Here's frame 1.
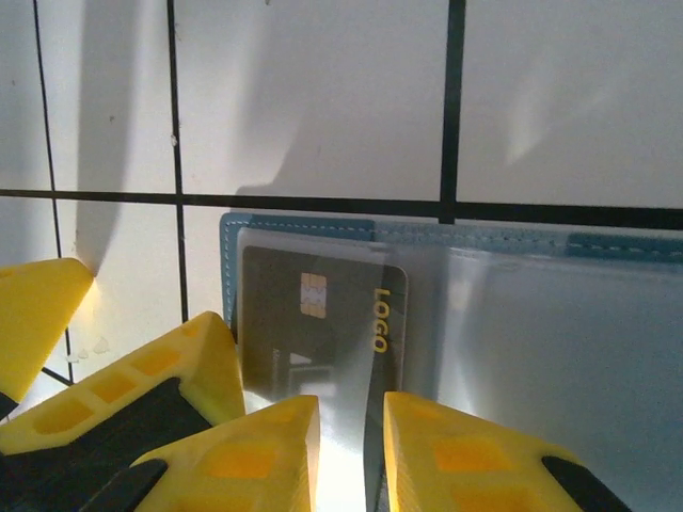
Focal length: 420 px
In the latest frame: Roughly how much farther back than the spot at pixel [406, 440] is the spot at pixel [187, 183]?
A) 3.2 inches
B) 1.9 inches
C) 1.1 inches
A) 3.2 inches
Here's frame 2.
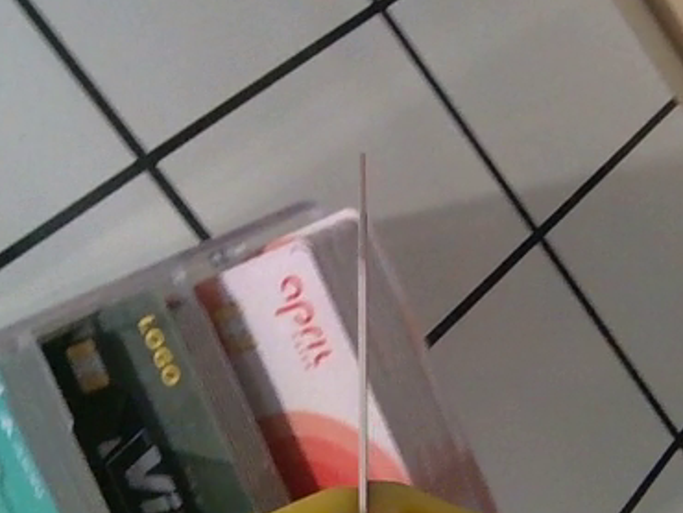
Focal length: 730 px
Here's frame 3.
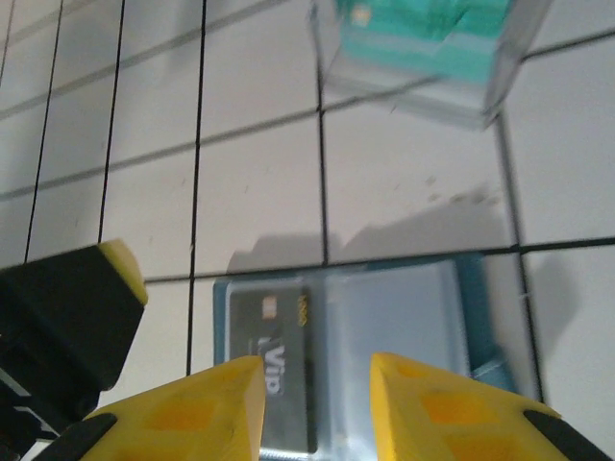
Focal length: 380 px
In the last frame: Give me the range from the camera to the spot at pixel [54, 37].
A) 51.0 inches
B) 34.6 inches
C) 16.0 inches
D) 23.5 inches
C) 16.0 inches
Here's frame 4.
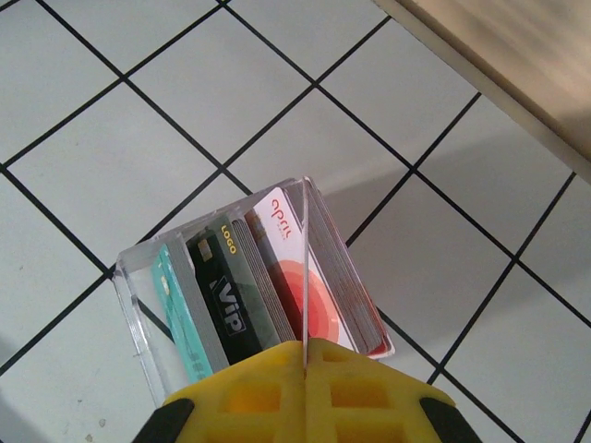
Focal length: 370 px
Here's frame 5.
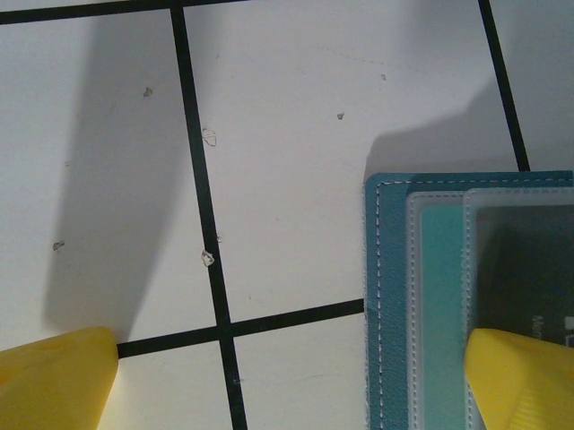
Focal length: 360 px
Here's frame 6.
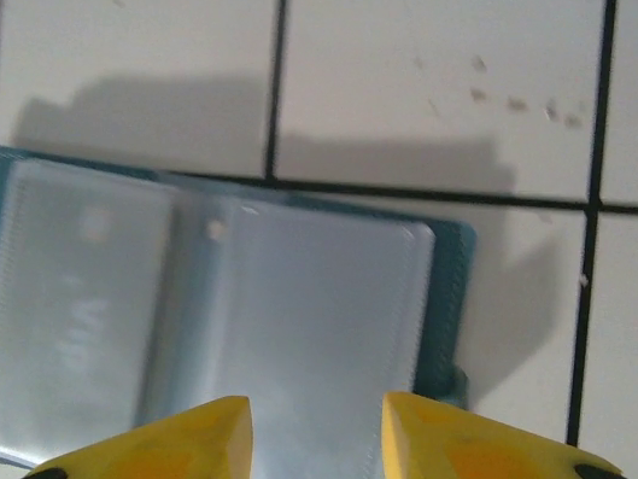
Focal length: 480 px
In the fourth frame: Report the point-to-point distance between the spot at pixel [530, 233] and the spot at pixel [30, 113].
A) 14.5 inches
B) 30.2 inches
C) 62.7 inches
A) 14.5 inches
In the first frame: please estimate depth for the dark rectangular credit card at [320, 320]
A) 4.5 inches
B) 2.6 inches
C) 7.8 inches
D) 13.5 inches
A) 4.5 inches
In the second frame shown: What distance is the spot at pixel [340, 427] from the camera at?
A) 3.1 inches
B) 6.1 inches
B) 6.1 inches
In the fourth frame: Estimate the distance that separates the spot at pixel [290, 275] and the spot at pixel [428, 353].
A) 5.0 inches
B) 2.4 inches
A) 5.0 inches
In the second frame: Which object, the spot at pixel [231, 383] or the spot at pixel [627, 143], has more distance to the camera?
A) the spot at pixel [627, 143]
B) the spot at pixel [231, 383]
A) the spot at pixel [627, 143]
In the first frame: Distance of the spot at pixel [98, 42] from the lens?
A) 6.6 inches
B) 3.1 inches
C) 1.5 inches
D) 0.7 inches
A) 6.6 inches
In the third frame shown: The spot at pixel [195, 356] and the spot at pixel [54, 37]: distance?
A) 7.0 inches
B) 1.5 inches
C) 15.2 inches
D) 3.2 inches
C) 15.2 inches
